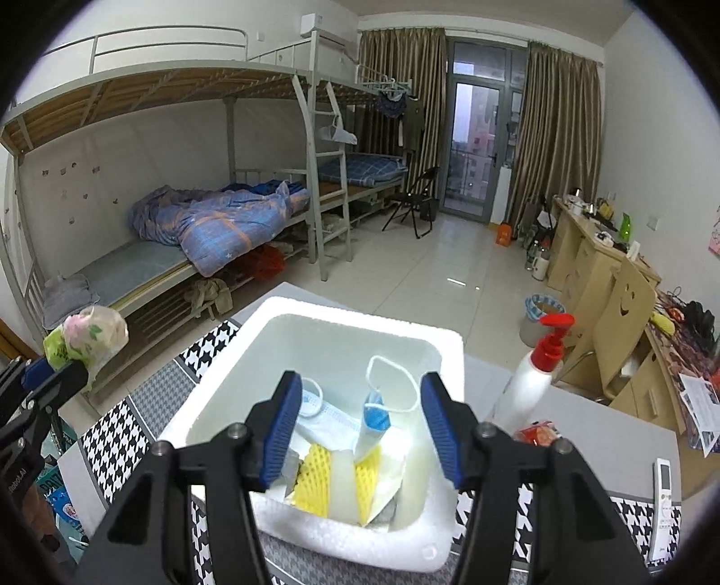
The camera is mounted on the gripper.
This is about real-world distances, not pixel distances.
Operator: Now find how far the spot at pixel (534, 157) is from the spot at pixel (390, 132).
Robot: That's roughly 1.93 m.
Operator: which one is more distant the spot at pixel (534, 157) or the spot at pixel (390, 132)
Robot: The spot at pixel (390, 132) sits farther back.
Operator: How far does the spot at pixel (499, 130) lie from the point of view of this shot?
Robot: About 2.66 m from the camera.
Operator: What's the spatial distance between the spot at pixel (460, 259) and the spot at pixel (476, 137)?
Robot: The distance is about 1.92 m.
Operator: Which one is closer up, the spot at pixel (476, 137) or the spot at pixel (460, 259)?
Robot: The spot at pixel (460, 259), by the look of it.
Operator: What's the z-distance of the spot at pixel (506, 182) from the camera?
Robot: About 2.93 m.
